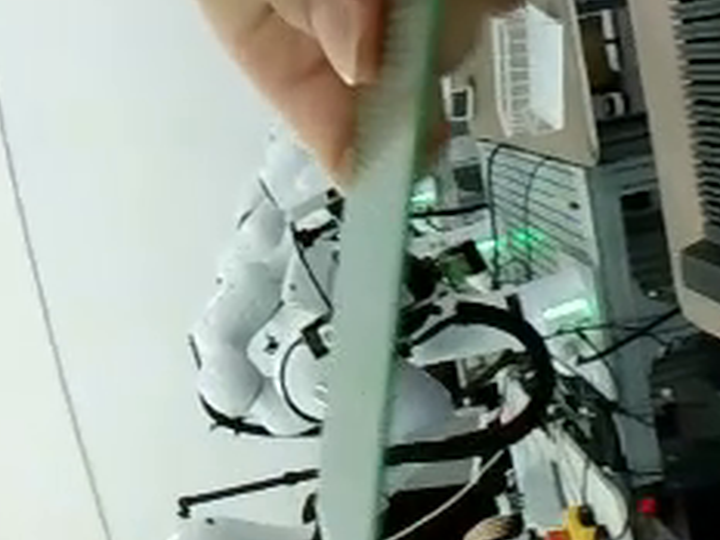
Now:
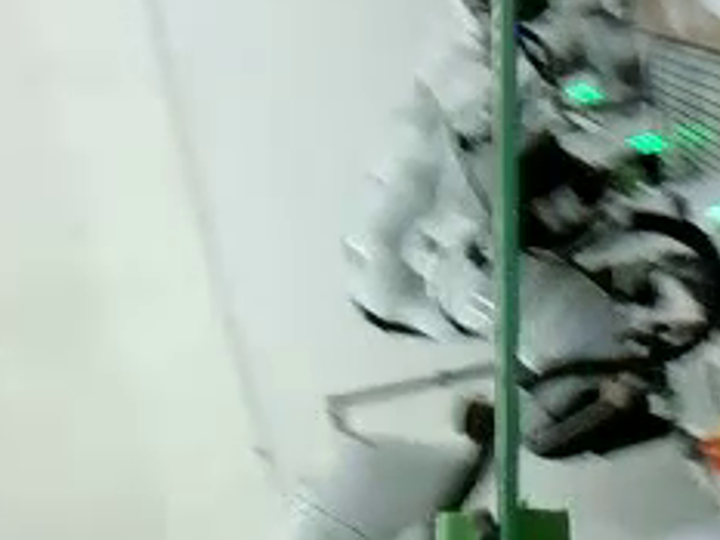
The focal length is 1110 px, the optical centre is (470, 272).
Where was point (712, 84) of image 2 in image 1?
[545, 189]
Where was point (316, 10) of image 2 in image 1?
[162, 114]
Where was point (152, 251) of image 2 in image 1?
out of view
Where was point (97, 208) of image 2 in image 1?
out of view
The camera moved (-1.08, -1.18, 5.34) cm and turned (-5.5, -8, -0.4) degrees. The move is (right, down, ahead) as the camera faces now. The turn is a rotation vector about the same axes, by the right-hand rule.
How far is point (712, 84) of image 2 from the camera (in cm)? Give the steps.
In image 1: (545, 189)
Lens distortion: small
Without the rotation = (545, 189) rotated by (5.5, 8, 0.4) degrees = (706, 79)
Shift in x = 706 - 712 = -6 px, too small to triangulate
Estimated depth ≈ 211.9 cm
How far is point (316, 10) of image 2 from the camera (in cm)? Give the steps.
In image 1: (162, 114)
Lens distortion: too large to triangulate
Estimated depth ≈ 524.3 cm
